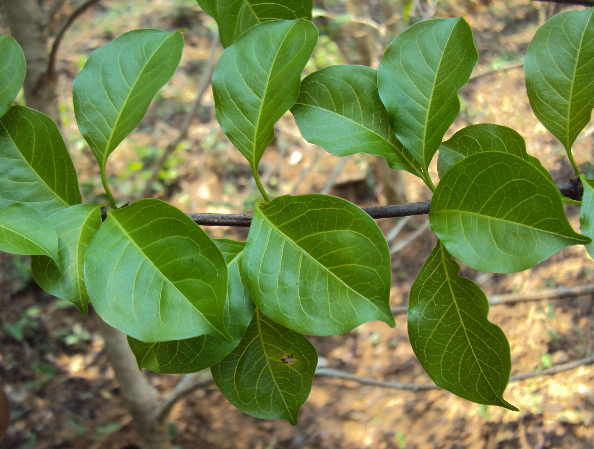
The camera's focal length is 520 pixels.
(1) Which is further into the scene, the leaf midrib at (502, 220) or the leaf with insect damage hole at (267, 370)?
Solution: leaf with insect damage hole
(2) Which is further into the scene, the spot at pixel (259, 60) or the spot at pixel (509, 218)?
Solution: spot at pixel (259, 60)
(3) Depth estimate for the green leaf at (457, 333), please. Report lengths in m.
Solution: 0.223
